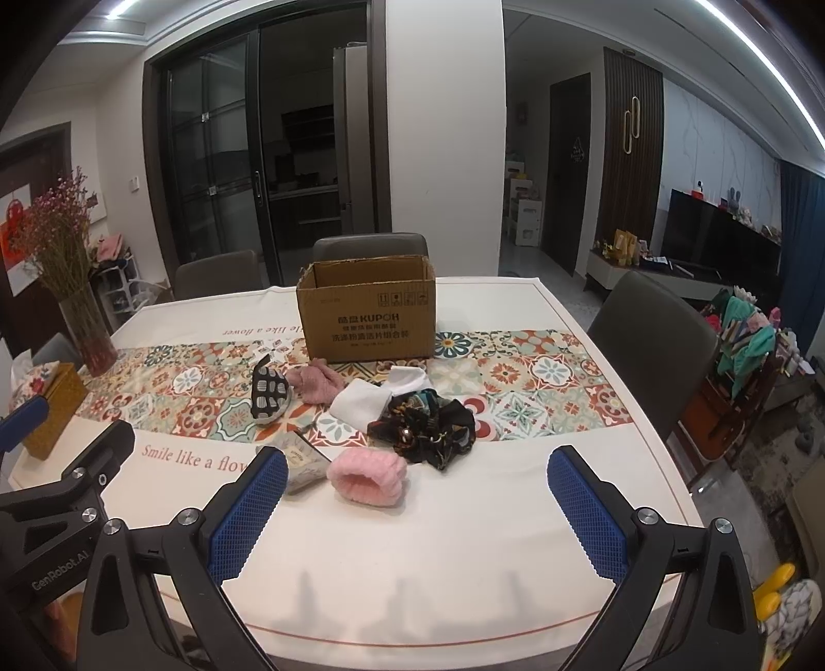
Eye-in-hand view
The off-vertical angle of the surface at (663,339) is 24°.
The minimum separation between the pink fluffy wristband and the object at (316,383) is 0.136m.
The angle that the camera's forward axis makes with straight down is 57°.
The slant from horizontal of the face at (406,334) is 89°.
